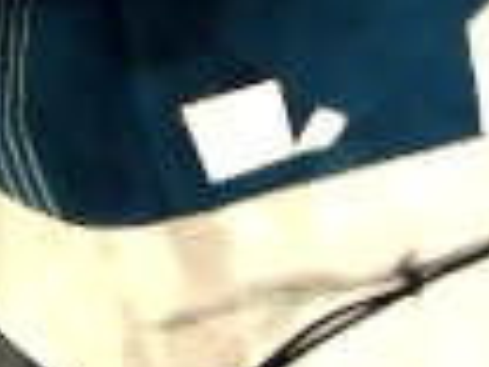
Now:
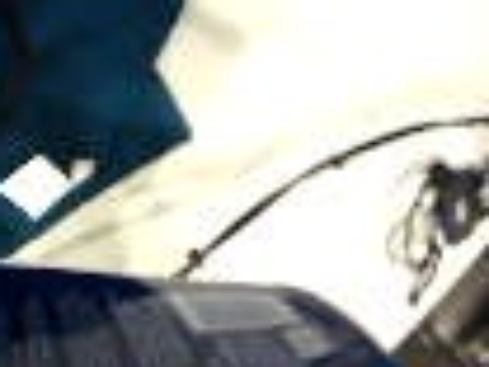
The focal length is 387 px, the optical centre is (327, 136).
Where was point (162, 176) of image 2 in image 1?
[430, 186]
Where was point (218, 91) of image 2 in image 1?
out of view
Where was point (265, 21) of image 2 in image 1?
out of view
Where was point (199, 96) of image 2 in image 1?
out of view
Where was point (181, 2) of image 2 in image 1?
out of view
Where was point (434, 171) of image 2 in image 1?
out of view
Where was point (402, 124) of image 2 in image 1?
out of view
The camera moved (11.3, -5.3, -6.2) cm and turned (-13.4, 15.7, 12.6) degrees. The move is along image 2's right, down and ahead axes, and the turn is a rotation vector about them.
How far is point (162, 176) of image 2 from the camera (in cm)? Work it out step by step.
Same point in image 1: (430, 186)
Lens distortion: too large to triangulate
Depth ≈ 25.3 cm
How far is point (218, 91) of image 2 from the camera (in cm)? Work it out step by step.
Same point in image 1: out of view, so can't triangulate
Depth ≈ 24.6 cm
